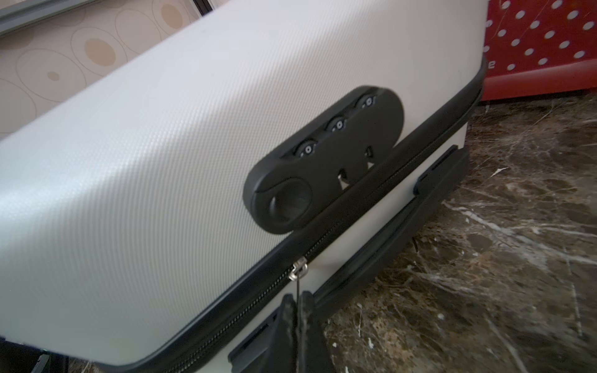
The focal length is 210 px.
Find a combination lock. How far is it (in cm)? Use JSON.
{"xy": [322, 162], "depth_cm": 9.7}
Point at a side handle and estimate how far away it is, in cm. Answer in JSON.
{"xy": [387, 232], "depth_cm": 15.7}
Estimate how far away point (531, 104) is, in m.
0.251
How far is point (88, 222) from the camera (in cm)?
7.0
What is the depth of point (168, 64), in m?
0.106
